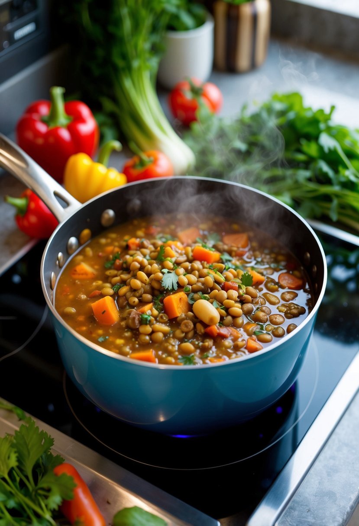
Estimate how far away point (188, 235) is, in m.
0.712
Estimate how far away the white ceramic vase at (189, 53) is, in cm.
91.6
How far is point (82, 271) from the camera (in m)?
0.676
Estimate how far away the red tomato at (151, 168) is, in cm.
79.9
